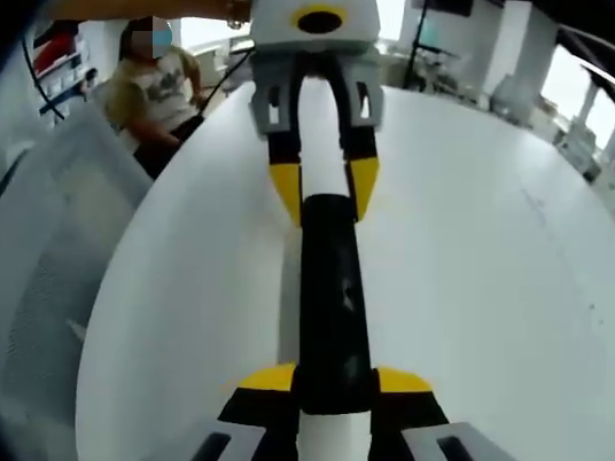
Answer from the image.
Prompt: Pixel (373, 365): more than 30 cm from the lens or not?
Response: no

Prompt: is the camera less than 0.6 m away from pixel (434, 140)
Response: yes

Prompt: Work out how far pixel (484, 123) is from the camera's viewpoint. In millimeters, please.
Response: roughly 488 mm

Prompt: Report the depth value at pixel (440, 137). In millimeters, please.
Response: roughly 374 mm

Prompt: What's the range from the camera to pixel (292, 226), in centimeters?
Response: roughly 22.5 cm

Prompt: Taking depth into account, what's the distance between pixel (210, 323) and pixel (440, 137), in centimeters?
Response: roughly 45.0 cm

